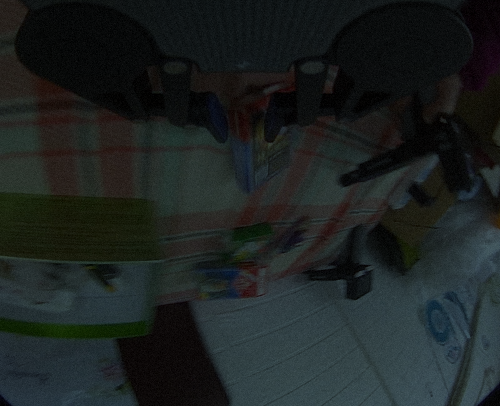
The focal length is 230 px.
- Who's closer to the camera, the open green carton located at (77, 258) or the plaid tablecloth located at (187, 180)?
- the open green carton
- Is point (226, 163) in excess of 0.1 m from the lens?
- yes
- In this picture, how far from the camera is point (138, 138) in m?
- 0.157 m
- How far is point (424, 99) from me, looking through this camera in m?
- 0.190 m
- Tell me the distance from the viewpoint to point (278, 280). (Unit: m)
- 0.554 m
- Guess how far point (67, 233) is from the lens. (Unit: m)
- 0.131 m
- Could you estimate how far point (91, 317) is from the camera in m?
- 0.239 m
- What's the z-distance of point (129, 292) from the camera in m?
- 0.291 m
